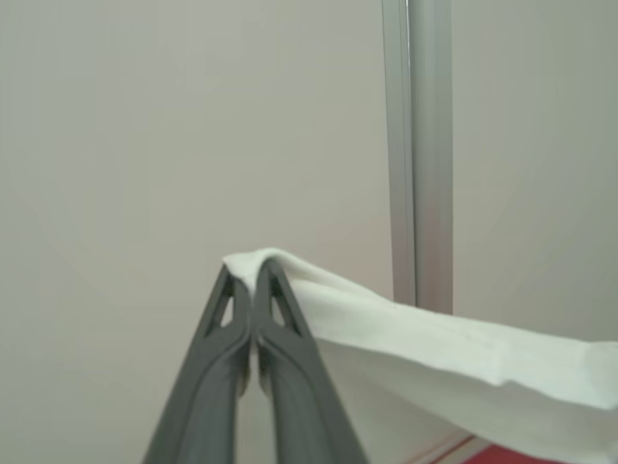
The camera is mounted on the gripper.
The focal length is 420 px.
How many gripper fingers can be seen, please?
Two fingers
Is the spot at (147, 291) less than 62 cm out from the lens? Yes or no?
yes
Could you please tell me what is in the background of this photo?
Plain pale panels
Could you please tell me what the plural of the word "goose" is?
The plural of "goose" is "geese".
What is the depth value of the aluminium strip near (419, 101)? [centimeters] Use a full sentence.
The z-distance from the camera to the aluminium strip near (419, 101) is 41.6 cm.
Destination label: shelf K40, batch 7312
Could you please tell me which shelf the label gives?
The label gives shelf K40.
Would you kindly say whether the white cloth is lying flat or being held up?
The white cloth is being held up by one end.
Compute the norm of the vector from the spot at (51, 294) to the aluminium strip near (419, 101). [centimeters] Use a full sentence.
A straight line from the spot at (51, 294) to the aluminium strip near (419, 101) would be 36.6 cm long.
